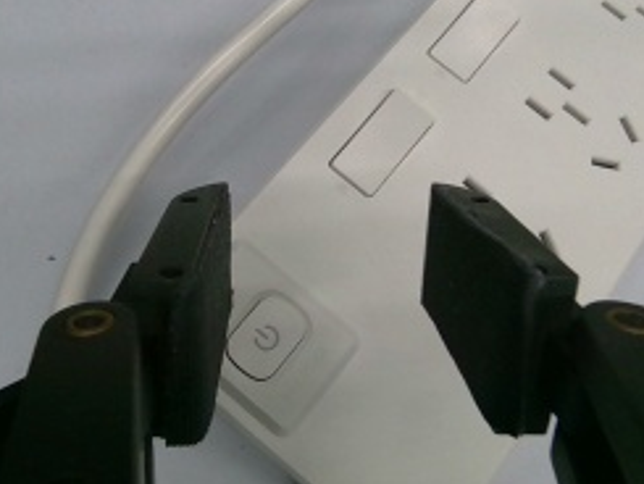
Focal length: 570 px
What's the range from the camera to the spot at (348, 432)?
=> Roughly 13.1 cm from the viewpoint.
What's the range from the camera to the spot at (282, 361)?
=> Roughly 13.0 cm from the viewpoint.
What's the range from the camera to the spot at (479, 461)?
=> Roughly 13.4 cm from the viewpoint.
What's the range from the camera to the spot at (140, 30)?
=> Roughly 17.2 cm from the viewpoint.
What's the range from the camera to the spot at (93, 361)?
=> Roughly 6.4 cm from the viewpoint.
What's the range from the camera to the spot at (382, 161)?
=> Roughly 14.7 cm from the viewpoint.
